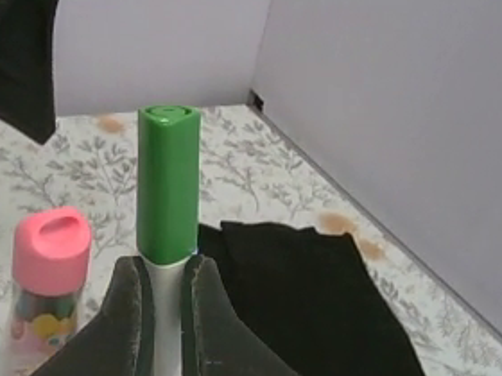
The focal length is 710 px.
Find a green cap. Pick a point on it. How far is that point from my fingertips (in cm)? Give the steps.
Where the fingertips would meet: pixel (171, 275), depth: about 14.9 cm
Green cap: pixel (167, 131), depth: about 13.3 cm
Ahead = object depth - fingertip depth = 13.3 - 14.9 = -1.6 cm
Right of the fingertips: about -0.1 cm
Down from the fingertips: about -2.9 cm
Total distance = sqrt(ahead^2 + right^2 + down^2) = sqrt((-1.6)^2 + (-0.1)^2 + (-2.9)^2) = 3.3 cm
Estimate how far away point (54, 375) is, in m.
0.085
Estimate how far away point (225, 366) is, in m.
0.088
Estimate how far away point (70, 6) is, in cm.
73.3
